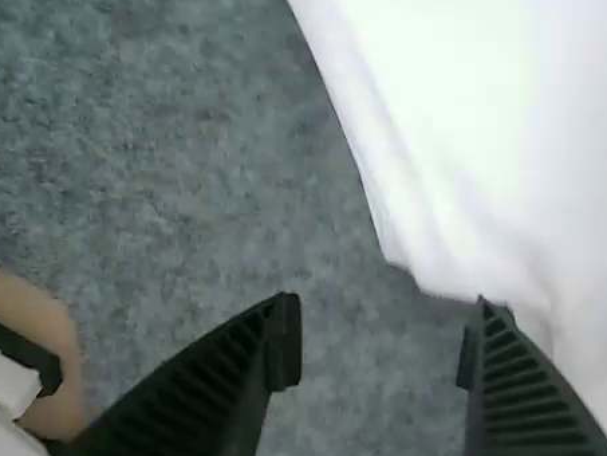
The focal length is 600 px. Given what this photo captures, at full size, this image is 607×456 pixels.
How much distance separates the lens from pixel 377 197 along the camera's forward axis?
0.17 m

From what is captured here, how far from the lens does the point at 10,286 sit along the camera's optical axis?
20.9cm

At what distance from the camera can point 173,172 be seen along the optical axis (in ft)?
0.58

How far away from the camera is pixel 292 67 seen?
154 mm

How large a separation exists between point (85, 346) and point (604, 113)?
183mm

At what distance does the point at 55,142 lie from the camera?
17.6cm

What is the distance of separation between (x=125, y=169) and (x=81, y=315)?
62 millimetres

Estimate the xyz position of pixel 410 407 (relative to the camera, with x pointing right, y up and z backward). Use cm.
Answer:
(3.8, -6.3, -21.2)

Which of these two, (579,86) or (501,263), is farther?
(501,263)

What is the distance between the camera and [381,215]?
0.17m

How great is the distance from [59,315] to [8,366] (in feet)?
0.07

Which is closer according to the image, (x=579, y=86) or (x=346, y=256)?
(x=579, y=86)

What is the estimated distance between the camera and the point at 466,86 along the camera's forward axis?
0.489 ft

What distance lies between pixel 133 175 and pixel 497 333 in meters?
0.11

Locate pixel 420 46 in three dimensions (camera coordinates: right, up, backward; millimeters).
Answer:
(29, 45, -146)

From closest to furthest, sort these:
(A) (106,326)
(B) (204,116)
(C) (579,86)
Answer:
1. (C) (579,86)
2. (B) (204,116)
3. (A) (106,326)

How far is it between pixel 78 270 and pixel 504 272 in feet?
0.44

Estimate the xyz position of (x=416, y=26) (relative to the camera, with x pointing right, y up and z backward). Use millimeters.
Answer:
(27, 49, -144)

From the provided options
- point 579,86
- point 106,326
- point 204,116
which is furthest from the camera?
point 106,326

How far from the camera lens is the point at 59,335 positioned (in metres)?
0.22

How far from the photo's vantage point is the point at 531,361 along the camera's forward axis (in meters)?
0.10

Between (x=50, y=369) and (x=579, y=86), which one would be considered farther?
(x=50, y=369)

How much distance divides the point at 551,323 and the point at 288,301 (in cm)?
9.4
